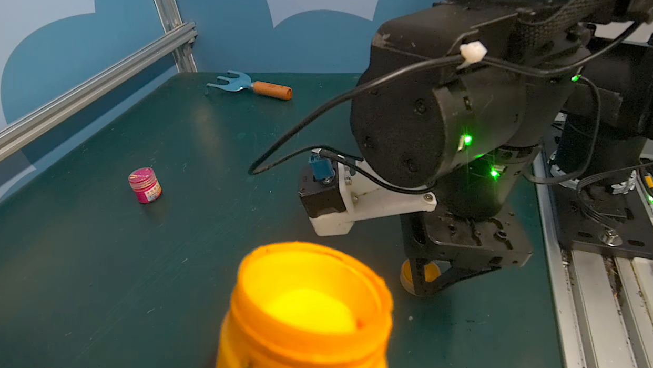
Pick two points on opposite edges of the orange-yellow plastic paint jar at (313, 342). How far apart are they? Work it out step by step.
Actual span: about 2.9 cm
Edges: (221, 335), (386, 349)
Span in pixels = sqrt((386 - 221)^2 + (349 - 335)^2) = 166 px
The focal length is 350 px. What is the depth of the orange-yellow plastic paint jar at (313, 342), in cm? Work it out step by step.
Depth = focal length * actual span / span in pixels = 350 * 2.9 / 166 = 6.1 cm
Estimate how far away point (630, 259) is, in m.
0.302
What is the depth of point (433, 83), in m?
0.142
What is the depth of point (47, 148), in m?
0.590
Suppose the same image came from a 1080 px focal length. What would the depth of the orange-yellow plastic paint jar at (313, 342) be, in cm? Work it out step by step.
Depth = focal length * actual span / span in pixels = 1080 * 2.9 / 166 = 18.9 cm
